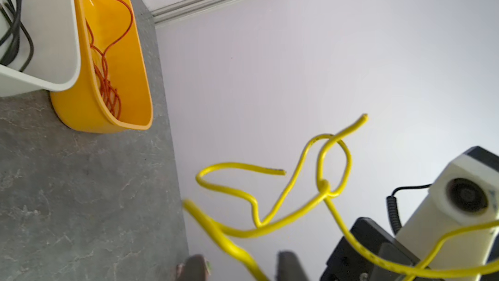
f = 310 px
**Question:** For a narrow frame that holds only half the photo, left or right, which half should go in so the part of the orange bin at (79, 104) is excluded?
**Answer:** right

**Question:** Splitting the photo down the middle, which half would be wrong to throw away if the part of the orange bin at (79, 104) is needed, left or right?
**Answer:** left

